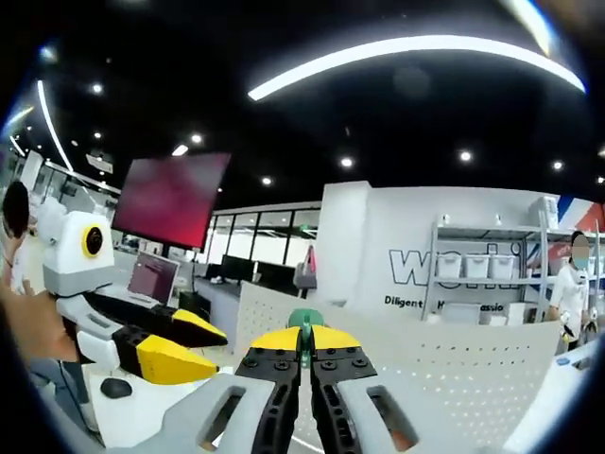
Question: Which is the more distant of the surface at 274,212 and the surface at 359,121? Answer in a sentence.
Answer: As for the surface at 274,212 and the surface at 359,121, the farther away is the surface at 274,212.

Question: Of the surface at 367,146 and the surface at 226,243, which sits deeper in the scene? Answer in a sentence.
Answer: Given the surface at 367,146 and the surface at 226,243, the farther one from the lens is the surface at 226,243.

Question: What's the distance from my viewpoint to the surface at 359,204? (in feet) Answer in a sentence.
Answer: The surface at 359,204 has a depth from the camera of 8.9ft.

Question: Does the surface at 330,302 fall at a range of less than 4ft from the camera? Yes or no?
Answer: no

Question: The surface at 458,268: more than 10ft from the lens or not? Yes or no?
Answer: no

Question: How far apart, point to point, are the surface at 359,121 and the surface at 274,212? (in feet) Answer in a sentence.
Answer: The distance separating the surface at 359,121 and the surface at 274,212 is roughly 9.7ft.

